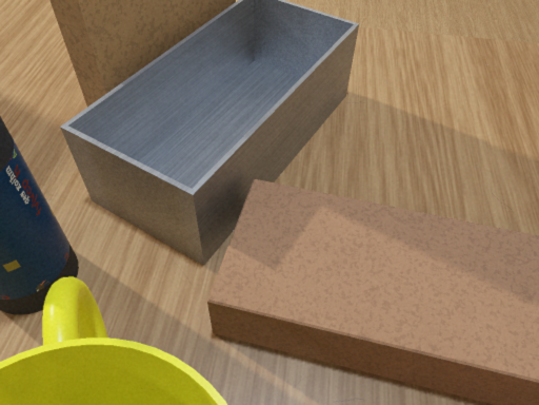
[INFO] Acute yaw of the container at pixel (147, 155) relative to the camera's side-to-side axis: 58 deg
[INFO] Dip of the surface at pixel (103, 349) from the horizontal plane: 89 deg
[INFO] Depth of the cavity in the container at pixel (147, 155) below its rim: 5.2 cm
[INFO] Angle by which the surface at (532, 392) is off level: 90 deg
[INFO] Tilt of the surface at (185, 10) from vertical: 0 deg
